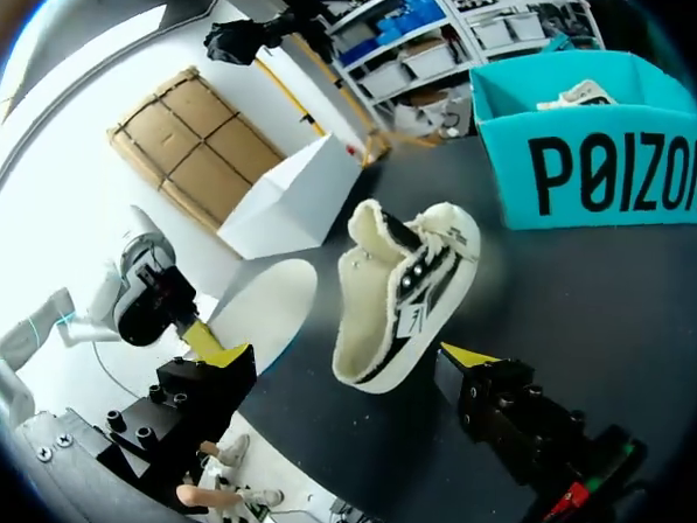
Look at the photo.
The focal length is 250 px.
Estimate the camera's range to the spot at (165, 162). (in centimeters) about 109.2 cm
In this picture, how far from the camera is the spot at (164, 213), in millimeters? about 1185 mm
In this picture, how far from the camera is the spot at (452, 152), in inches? about 18.2 in
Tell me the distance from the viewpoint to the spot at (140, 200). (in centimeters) about 106.6 cm
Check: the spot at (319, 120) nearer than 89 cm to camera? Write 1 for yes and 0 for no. 0
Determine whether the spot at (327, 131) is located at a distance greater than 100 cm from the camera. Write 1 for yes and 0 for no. 1
